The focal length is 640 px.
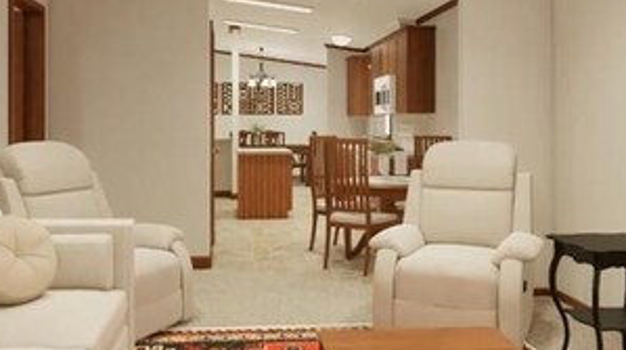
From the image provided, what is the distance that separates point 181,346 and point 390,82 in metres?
4.98

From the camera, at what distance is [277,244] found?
21.2 ft

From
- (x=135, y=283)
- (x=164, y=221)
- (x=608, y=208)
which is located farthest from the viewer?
(x=164, y=221)

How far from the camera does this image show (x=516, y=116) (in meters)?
4.62

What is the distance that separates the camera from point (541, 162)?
467 centimetres

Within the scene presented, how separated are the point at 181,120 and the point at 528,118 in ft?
8.50

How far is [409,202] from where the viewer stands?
398cm

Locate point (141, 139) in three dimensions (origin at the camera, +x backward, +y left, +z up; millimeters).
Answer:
(-4906, 1326, 279)

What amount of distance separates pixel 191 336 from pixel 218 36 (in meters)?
7.57

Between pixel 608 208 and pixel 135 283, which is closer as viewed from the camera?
pixel 135 283

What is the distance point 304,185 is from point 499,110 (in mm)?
8248

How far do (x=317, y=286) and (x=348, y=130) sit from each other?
22.5 feet

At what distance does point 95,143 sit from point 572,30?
11.5 feet

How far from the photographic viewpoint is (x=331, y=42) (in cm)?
1017

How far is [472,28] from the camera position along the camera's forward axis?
14.8 feet

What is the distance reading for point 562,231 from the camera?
4565 millimetres

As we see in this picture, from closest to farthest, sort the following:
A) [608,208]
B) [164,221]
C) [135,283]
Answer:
[135,283] < [608,208] < [164,221]

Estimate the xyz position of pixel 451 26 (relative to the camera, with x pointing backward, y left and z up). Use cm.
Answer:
(-660, -142, 154)

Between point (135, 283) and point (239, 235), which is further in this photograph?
point (239, 235)

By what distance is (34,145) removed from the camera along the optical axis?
11.6 ft

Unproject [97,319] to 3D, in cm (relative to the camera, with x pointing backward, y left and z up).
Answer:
(-236, 79, -52)

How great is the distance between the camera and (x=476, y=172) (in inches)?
152

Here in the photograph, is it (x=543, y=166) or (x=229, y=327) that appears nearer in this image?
(x=229, y=327)
